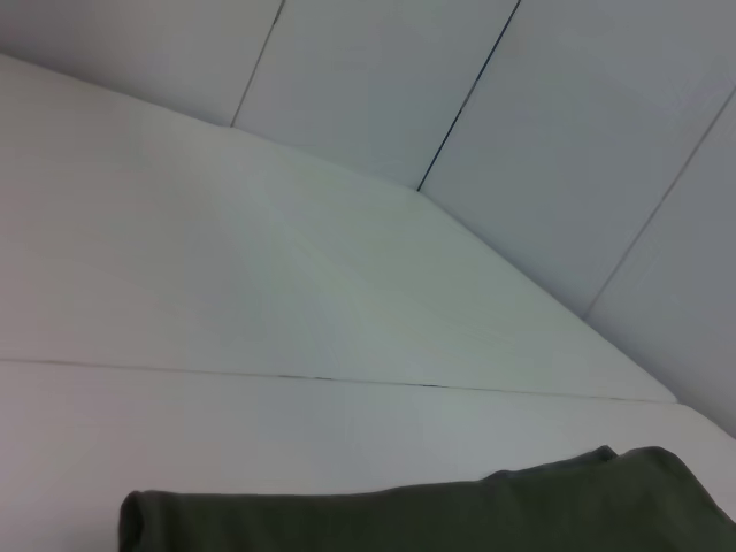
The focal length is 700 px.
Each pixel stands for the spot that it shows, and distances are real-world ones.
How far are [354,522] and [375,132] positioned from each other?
0.90m

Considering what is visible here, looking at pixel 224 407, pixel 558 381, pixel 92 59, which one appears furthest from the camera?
pixel 92 59

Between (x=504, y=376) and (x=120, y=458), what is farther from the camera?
(x=504, y=376)

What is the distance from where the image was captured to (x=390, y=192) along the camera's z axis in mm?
1139

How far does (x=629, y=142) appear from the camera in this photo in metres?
1.01

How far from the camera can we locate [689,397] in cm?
91.2

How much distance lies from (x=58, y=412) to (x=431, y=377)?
30.9 cm

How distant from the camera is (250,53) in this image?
3.155 feet

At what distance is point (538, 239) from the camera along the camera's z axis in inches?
43.26

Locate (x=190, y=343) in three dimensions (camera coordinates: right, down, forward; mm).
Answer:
(-107, 39, 441)

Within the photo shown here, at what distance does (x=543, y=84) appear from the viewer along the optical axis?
1120mm

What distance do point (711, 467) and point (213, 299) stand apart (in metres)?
0.51

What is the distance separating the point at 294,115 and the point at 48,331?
28.51 inches

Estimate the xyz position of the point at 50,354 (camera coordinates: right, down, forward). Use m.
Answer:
(-0.161, 0.038, 0.367)

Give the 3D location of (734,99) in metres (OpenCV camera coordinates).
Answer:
(0.485, -0.236, 0.918)

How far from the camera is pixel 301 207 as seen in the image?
0.82 metres

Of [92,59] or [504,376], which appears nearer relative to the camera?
[504,376]

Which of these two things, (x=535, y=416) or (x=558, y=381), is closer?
(x=535, y=416)

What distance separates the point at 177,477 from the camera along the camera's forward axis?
32.9cm

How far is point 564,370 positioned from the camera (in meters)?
0.74

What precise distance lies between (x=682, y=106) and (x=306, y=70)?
0.52 meters

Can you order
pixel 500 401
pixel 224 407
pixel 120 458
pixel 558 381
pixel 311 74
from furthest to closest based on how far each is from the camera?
pixel 311 74 → pixel 558 381 → pixel 500 401 → pixel 224 407 → pixel 120 458

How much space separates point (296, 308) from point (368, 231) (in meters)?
0.32
